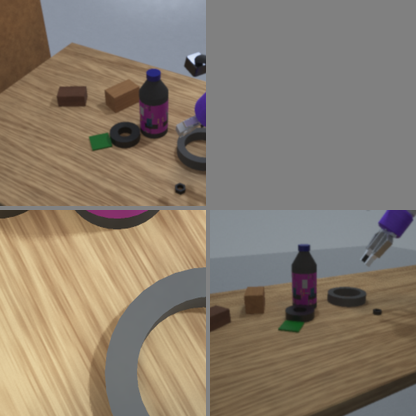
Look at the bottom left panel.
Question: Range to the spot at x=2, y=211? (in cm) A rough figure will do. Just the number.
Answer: 25

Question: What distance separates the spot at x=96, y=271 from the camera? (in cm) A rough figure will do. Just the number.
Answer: 25

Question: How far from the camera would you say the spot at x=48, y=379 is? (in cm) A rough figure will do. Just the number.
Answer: 23

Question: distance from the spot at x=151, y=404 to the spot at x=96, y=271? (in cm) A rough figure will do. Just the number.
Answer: 8

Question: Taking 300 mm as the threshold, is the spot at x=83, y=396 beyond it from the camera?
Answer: No.

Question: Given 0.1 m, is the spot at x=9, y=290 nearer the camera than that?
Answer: No.

